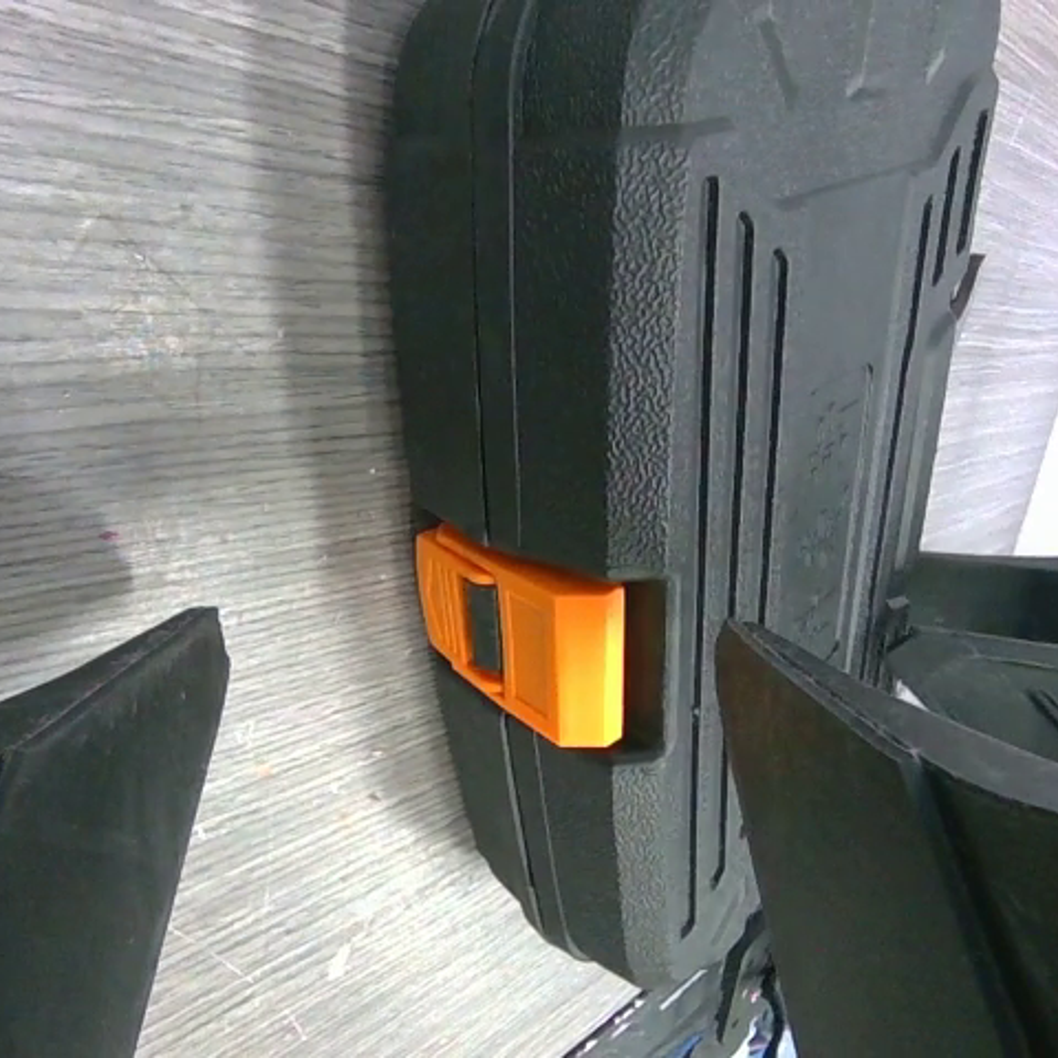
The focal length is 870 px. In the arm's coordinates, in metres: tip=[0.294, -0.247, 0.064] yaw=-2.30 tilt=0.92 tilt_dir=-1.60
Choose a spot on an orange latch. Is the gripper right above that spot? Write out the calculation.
Orange latch: pixel (556, 682)
Where the gripper would land: (306, 556)
Error right in the image ≈ 0.022 m
Error up in the image ≈ -0.017 m
Image right, in the arm's axes = (cos(yaw), sin(yaw)) = (cos(-2.30), sin(-2.30)) = (-0.666, -0.746)
Image up, in the arm's axes = (-sin(yaw), cos(yaw)) = (0.746, -0.666)
Move = error right × image right + error up × image up = 0.022 × (-0.666, -0.746) + (-0.017) × (0.746, -0.666) = (-0.027, -0.005) m
New position = tip + move = (0.294, -0.247) + (-0.027, -0.005) = (0.267, -0.252) m
Length of the move = √((-0.027)² + (-0.005)²) = 0.027 m
Lined up (within 0.02 m)? 0.027 ≥ 0.02, so no
